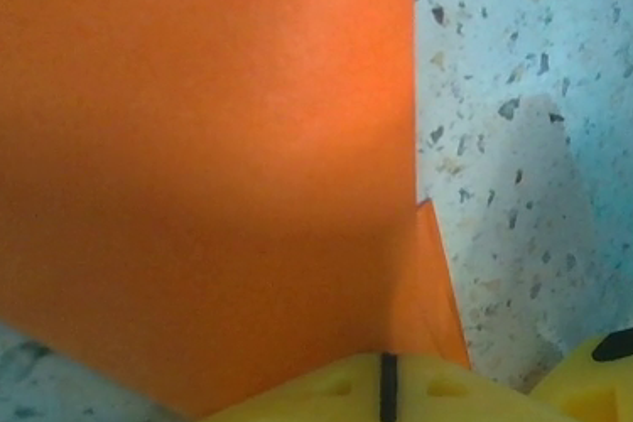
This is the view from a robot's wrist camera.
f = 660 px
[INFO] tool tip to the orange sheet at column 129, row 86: 6cm
